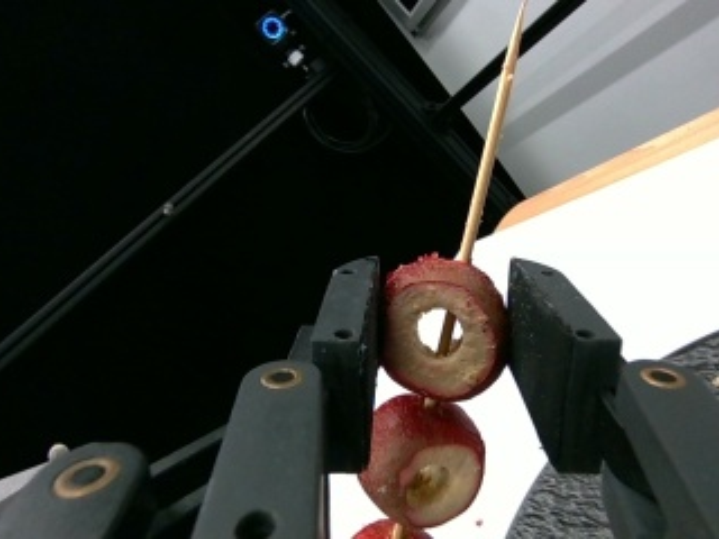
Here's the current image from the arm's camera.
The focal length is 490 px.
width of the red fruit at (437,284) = 2.3 centimeters
